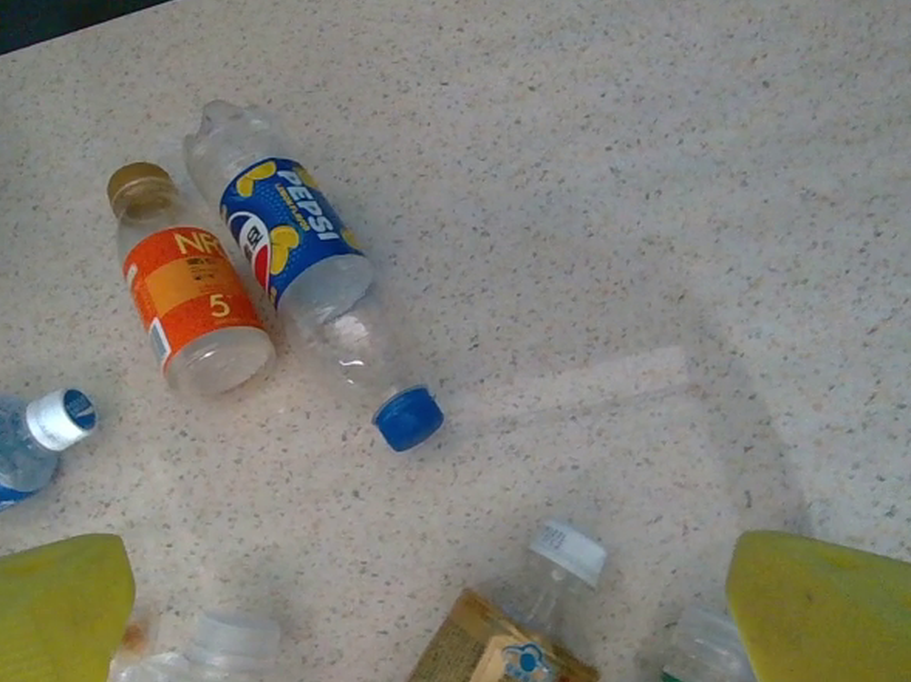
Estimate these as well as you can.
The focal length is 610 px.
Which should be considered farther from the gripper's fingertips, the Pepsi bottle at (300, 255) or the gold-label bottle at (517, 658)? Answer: the Pepsi bottle
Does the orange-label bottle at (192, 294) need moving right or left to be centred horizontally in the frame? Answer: right
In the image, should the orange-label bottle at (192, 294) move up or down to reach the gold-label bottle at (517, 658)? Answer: down
